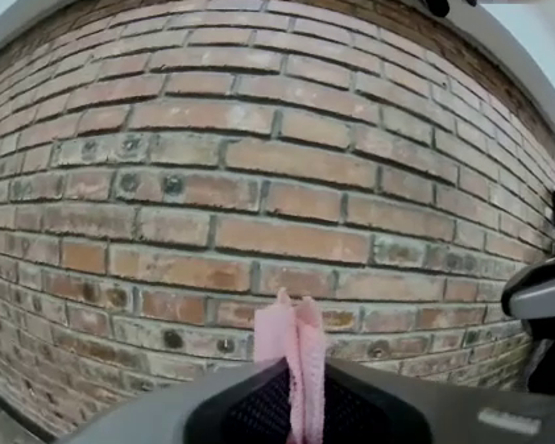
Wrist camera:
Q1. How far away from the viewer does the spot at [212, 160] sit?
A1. 294 millimetres.

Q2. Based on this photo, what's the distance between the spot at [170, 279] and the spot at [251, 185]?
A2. 187 millimetres.

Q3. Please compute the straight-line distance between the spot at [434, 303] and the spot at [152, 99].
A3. 633 millimetres.

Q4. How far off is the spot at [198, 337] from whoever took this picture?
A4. 272 millimetres.

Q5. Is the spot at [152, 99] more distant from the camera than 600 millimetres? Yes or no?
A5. No.

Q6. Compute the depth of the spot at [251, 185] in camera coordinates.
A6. 294 millimetres.

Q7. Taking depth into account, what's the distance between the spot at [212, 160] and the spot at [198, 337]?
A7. 276 millimetres.

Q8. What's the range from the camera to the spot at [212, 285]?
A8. 279 millimetres.

